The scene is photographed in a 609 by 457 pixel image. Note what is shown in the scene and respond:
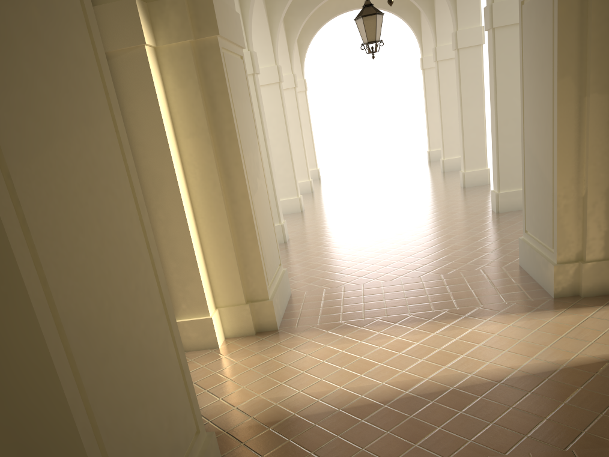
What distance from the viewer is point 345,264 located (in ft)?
31.2

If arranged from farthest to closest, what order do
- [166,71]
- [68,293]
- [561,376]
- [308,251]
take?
[308,251] > [166,71] > [561,376] > [68,293]

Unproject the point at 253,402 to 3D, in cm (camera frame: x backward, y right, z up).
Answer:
(-508, -52, -174)

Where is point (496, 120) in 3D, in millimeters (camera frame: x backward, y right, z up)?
(-11173, 3908, 2156)

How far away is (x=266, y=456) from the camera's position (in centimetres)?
416

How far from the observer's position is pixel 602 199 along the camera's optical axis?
6.14 meters

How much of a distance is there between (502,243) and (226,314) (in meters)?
5.10

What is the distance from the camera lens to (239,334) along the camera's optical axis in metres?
6.88

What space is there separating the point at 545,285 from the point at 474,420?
3.17 metres

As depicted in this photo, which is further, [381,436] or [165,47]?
[165,47]

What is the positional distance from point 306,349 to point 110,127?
3.73 m

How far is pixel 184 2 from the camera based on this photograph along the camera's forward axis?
6.11 metres

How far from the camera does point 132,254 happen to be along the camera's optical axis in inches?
126

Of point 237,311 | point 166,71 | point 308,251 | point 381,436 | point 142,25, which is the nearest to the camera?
point 381,436

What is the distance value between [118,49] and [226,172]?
1.70 metres

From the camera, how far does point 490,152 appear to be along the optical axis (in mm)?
22207

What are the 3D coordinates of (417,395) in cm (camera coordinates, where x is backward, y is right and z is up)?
(-473, 105, -154)

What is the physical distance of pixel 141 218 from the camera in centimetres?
343

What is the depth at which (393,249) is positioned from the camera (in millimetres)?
9961

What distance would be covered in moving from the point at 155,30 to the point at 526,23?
4.45m

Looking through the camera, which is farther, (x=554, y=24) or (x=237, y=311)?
(x=237, y=311)

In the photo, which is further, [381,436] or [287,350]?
[287,350]

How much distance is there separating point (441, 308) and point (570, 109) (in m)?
2.67
